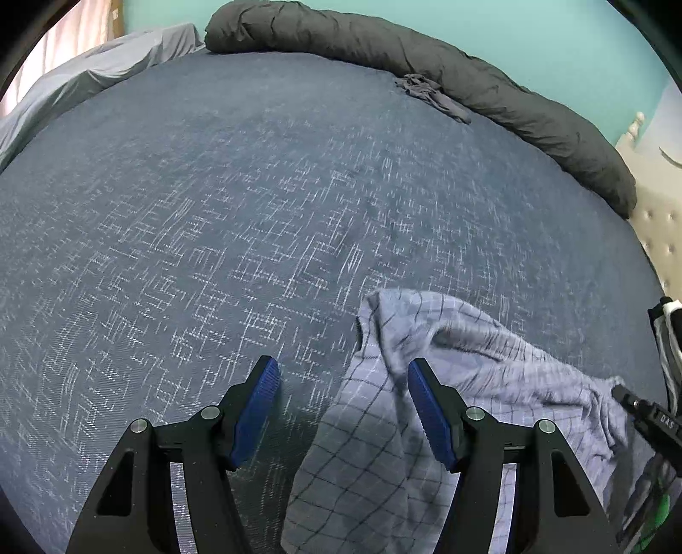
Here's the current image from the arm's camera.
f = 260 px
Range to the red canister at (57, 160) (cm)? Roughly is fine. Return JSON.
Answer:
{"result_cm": null}
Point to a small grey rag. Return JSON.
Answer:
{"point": [431, 96]}
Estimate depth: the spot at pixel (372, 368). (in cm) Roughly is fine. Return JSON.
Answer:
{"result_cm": 13}
